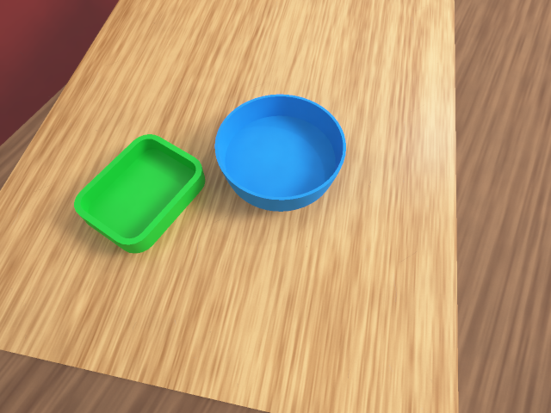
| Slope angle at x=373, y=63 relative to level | 0 degrees |
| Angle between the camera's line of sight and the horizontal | 61 degrees |
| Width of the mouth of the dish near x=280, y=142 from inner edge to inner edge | 10.4 cm |
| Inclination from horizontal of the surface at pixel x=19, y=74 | 90 degrees |
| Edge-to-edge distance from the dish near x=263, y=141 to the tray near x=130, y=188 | 1.5 cm |
